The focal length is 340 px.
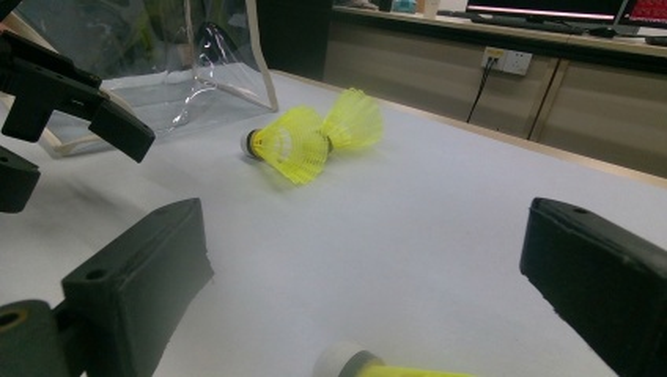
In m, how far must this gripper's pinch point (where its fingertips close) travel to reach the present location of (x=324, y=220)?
0.137

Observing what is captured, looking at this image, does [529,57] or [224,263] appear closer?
[224,263]

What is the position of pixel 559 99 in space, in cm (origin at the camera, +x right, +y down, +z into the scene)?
(84.7, -33.2, 127.2)

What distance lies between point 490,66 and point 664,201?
1.207 m

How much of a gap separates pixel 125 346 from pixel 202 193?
218mm

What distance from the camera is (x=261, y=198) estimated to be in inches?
10.53

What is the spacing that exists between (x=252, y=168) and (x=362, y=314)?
0.178m

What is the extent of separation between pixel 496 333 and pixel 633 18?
1.731m

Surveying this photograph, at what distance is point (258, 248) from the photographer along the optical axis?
217mm

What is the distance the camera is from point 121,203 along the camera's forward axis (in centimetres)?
24.8

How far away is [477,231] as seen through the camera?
0.819ft

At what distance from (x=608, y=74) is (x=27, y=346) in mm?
1544

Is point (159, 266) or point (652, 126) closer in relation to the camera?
point (159, 266)

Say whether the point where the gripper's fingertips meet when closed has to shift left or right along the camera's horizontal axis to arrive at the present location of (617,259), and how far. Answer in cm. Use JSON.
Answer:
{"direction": "right", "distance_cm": 4.5}

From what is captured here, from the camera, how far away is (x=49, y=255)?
198 millimetres

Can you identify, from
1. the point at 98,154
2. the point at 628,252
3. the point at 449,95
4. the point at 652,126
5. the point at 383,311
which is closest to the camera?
the point at 628,252

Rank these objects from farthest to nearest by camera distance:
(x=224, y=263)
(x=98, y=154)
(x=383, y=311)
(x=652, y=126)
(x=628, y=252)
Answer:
(x=652, y=126) → (x=98, y=154) → (x=224, y=263) → (x=383, y=311) → (x=628, y=252)

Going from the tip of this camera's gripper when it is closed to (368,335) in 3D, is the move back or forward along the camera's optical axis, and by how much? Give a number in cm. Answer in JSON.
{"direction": "forward", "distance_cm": 5.5}

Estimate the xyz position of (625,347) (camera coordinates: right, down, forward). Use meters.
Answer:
(0.055, 0.030, 0.065)

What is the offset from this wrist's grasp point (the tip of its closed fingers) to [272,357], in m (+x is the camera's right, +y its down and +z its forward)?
(-0.036, 0.070, 0.041)

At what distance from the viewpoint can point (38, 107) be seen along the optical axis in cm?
19.6

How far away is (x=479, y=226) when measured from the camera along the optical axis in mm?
255

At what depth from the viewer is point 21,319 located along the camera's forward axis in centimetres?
5.0

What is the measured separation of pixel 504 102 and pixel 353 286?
4.721 ft

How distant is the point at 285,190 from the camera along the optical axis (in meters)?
0.279

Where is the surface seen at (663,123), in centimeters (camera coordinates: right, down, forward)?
(108.5, -21.4, 111.9)

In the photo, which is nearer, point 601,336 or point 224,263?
point 601,336
